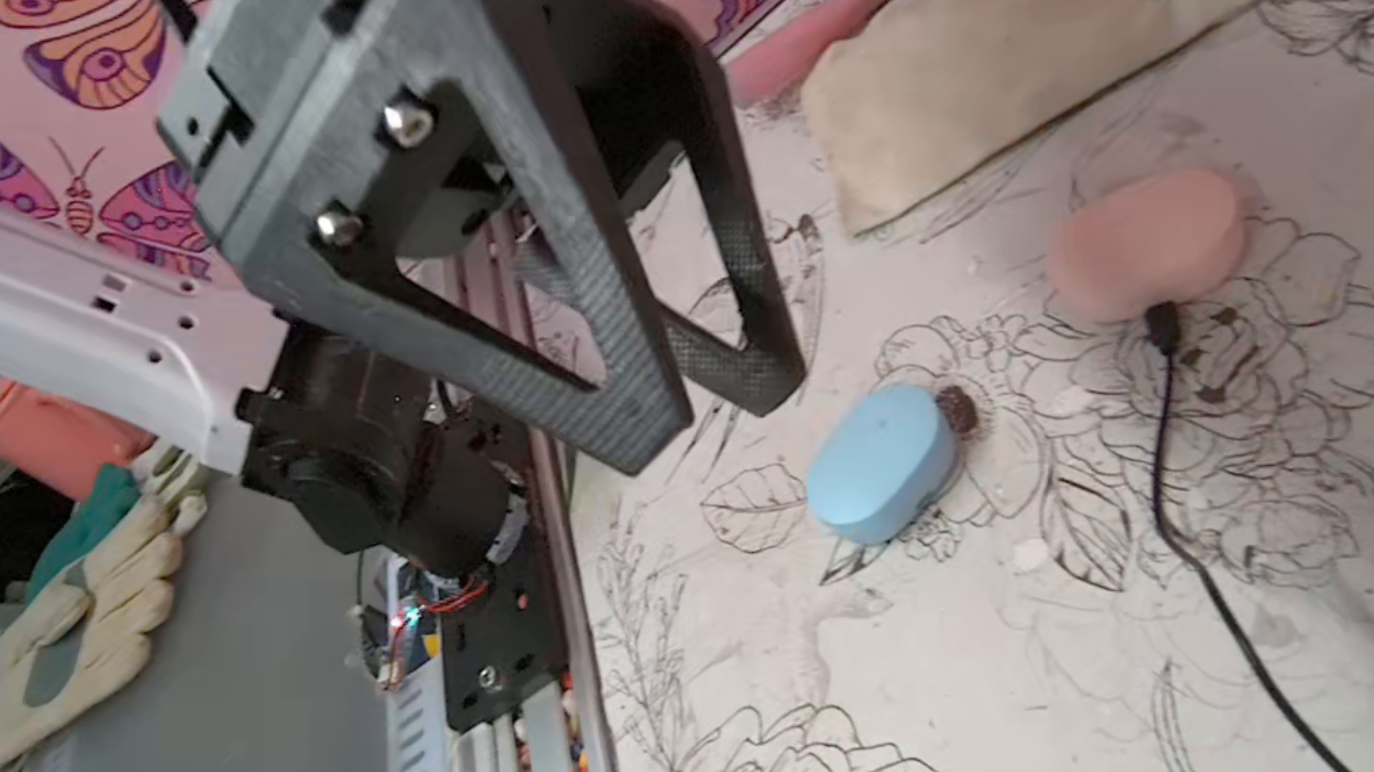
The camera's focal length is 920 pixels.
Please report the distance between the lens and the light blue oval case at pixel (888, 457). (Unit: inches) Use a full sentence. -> From where the picture was taken, the light blue oval case at pixel (888, 457) is about 13.2 in away.
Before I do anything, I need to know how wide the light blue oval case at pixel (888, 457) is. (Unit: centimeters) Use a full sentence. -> A gripper closing on the light blue oval case at pixel (888, 457) needs an opening of about 5.7 cm.
